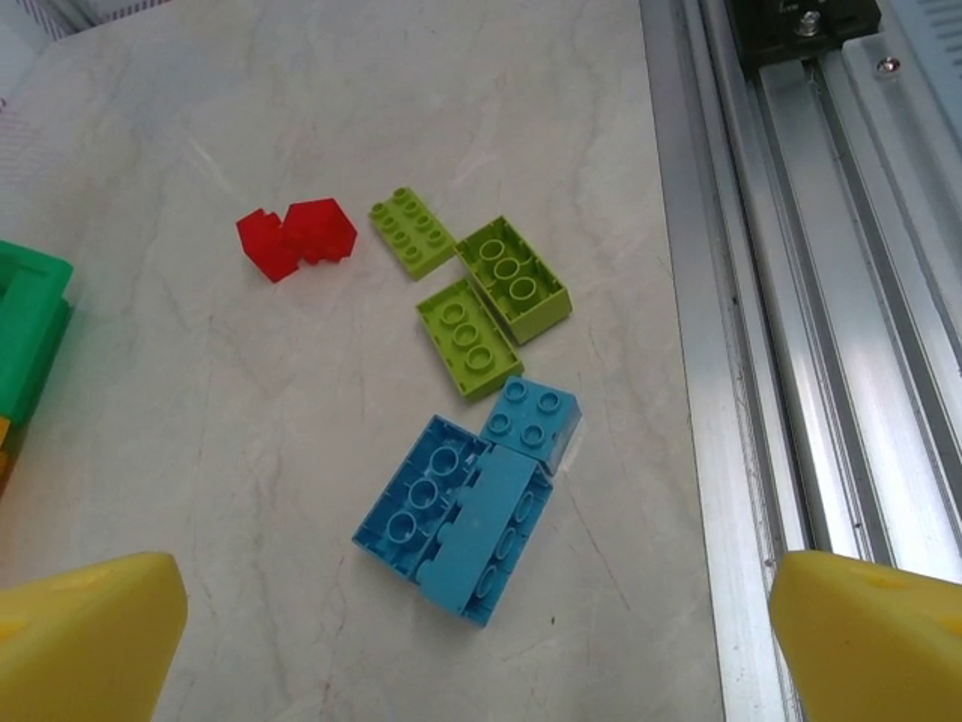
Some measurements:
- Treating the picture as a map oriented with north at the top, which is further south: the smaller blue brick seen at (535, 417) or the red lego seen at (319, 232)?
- the smaller blue brick
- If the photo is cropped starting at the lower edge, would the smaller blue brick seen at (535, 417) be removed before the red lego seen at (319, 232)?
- yes
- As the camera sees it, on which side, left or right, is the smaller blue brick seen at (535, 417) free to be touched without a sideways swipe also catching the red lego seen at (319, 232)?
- right
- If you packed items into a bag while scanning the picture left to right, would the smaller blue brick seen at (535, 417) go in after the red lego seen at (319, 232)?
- yes
